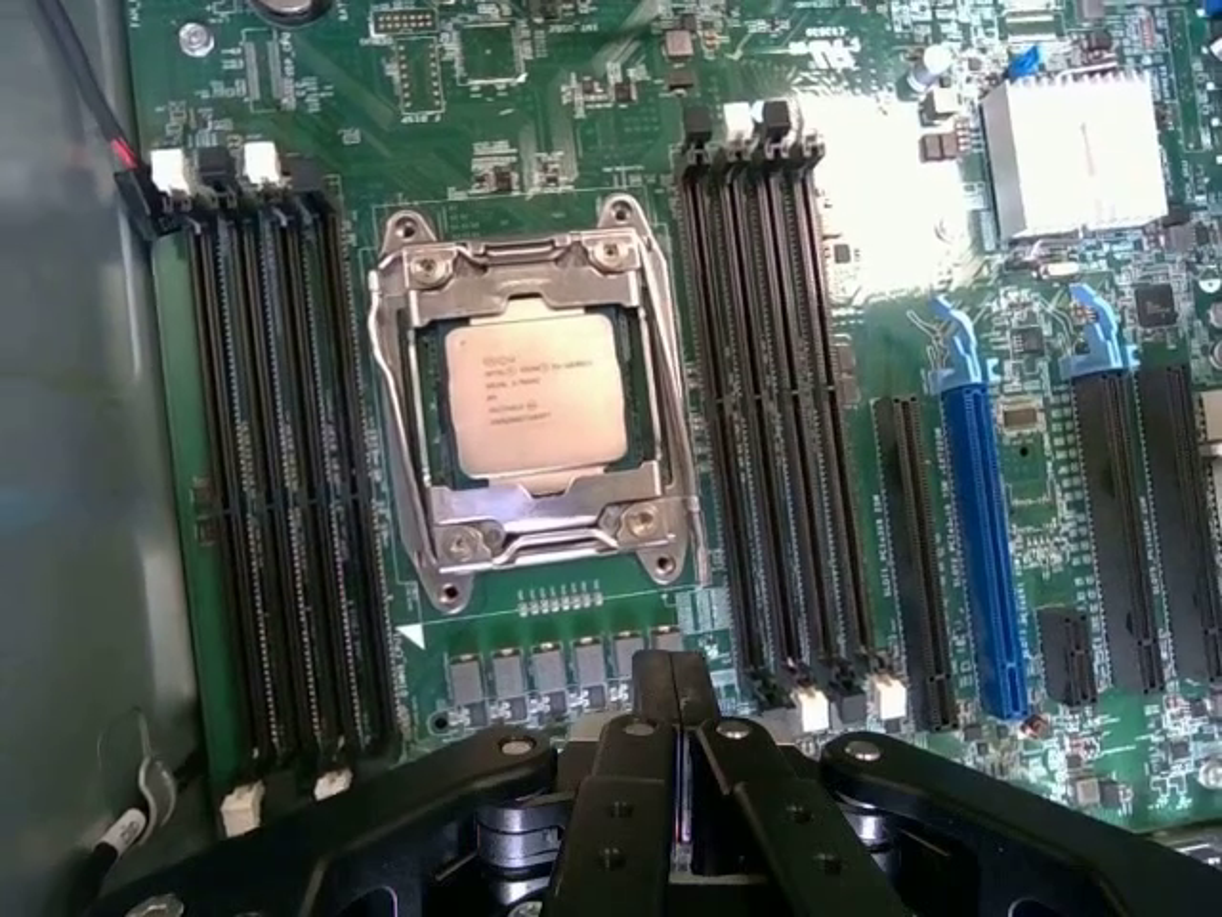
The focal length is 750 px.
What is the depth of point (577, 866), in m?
0.074
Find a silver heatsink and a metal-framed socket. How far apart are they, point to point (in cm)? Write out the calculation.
Silver heatsink: pixel (1068, 153), depth ≈ 20.4 cm
Metal-framed socket: pixel (411, 384), depth ≈ 18.7 cm
Offset in the image plane ≈ 18.7 cm
Depth offset = 20.4 - 18.7 = 1.7 cm
Straight-line distance = sqrt(offset in the image plane^2 + depth offset^2) = sqrt(18.7^2 + 1.7^2) = 18.8 cm
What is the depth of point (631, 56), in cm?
20.2
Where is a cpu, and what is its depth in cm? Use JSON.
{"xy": [535, 392], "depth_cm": 18.8}
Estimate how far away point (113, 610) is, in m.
0.161
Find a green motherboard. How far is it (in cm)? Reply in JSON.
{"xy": [554, 113], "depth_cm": 19.9}
